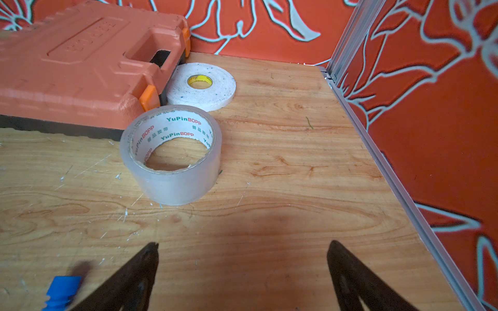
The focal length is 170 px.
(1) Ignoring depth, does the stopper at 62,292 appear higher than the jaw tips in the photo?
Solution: No.
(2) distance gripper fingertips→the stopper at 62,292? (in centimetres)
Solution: About 13.5 cm from the stopper at 62,292.
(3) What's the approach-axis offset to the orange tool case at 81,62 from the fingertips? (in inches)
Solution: 6.7 in ahead.
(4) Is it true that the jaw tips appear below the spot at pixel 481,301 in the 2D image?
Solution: No.
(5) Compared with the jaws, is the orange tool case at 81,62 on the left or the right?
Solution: From what I can see, left.
